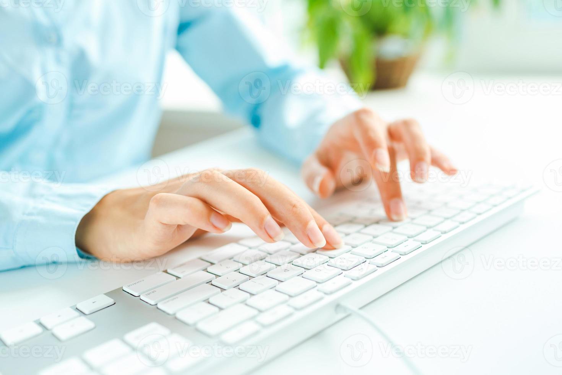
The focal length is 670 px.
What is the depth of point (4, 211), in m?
0.374
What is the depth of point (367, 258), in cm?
33.0
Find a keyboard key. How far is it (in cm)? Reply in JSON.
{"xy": [176, 287], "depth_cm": 31.8}
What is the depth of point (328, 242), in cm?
34.4
